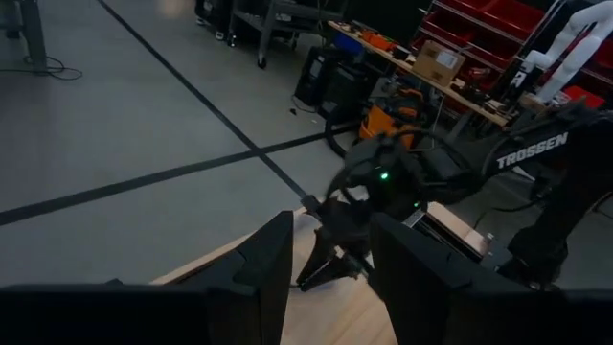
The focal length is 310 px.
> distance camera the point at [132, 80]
239.1 centimetres.
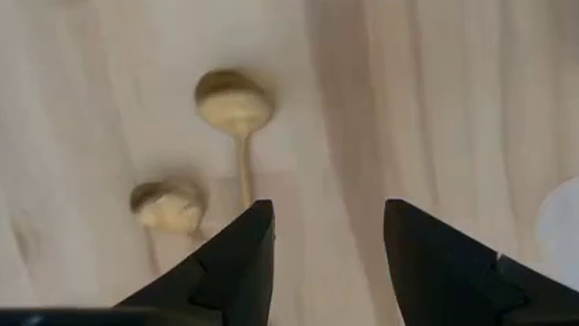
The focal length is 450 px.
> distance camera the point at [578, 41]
19.8 centimetres.
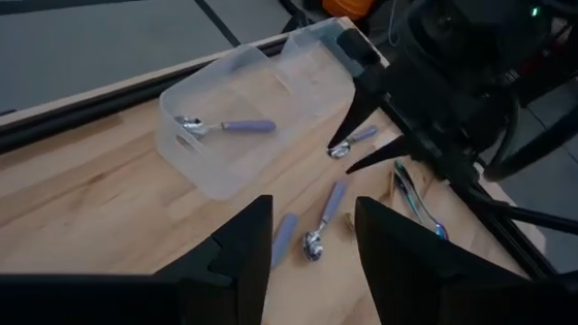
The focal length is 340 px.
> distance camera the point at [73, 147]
36.1 centimetres.
